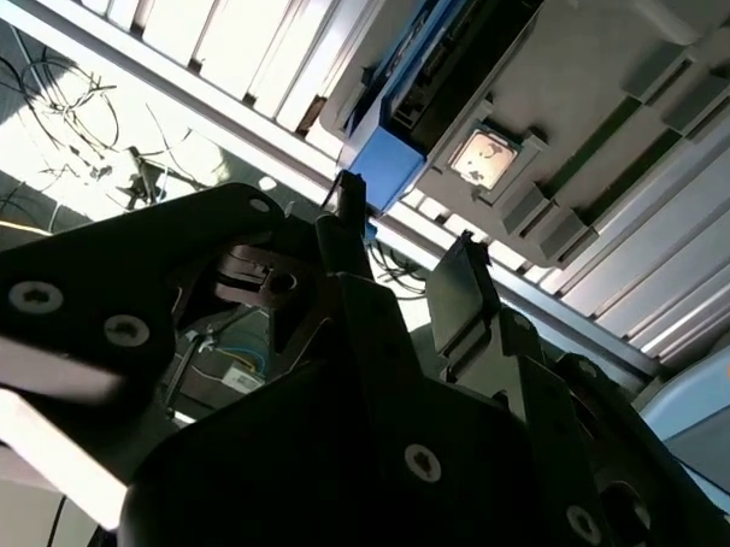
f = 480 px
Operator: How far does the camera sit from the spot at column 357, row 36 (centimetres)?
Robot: Around 29.2 centimetres.
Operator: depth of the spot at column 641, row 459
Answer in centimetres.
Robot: Around 10.1 centimetres.
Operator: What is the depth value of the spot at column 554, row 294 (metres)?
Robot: Around 0.393 metres.
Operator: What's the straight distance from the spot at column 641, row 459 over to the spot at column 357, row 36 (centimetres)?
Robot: Around 27.3 centimetres.
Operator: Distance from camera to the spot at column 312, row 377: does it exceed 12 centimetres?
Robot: No.
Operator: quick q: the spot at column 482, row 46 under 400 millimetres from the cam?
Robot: Yes.
